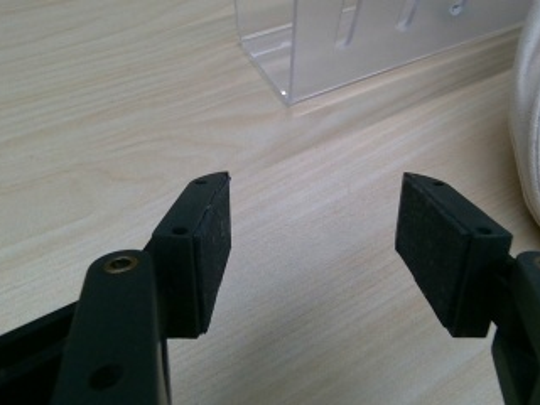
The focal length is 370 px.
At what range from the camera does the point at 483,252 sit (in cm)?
7.1

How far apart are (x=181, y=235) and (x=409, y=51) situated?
0.622ft

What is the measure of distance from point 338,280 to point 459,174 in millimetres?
85

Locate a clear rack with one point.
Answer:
(356,43)

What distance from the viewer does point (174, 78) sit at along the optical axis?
0.680 feet

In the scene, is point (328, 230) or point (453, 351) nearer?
point (453, 351)

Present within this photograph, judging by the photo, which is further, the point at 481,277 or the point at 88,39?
the point at 88,39

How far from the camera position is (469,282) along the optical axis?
0.074 meters

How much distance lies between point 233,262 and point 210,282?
0.217 ft

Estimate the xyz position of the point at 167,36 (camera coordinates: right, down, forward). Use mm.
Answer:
(-62, -102, 228)

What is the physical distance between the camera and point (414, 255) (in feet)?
0.310

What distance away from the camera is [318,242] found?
153 millimetres

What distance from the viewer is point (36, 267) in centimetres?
14.6

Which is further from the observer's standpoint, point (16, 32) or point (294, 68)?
point (16, 32)

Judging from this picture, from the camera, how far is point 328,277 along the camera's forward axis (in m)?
0.144

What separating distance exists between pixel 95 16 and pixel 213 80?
99mm

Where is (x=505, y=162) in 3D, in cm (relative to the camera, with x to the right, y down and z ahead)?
(11.9, -2.0, 17.8)

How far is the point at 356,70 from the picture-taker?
19.8 centimetres
